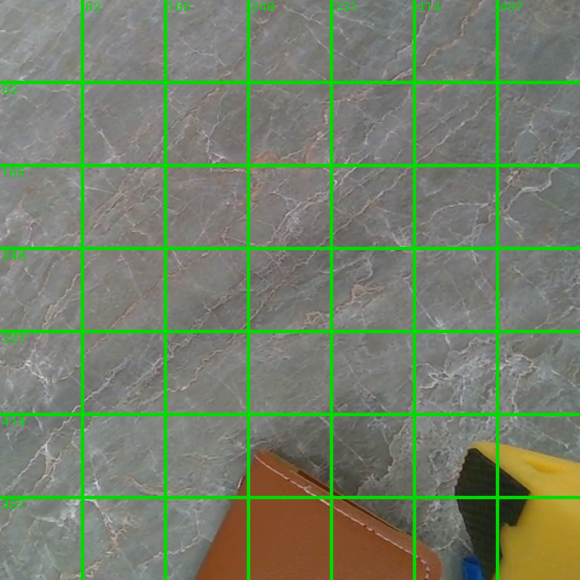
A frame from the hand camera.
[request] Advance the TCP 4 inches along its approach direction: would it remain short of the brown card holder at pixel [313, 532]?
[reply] no
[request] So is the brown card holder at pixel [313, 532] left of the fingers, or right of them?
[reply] right
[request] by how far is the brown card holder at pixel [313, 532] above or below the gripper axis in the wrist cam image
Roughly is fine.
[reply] down by 3 inches
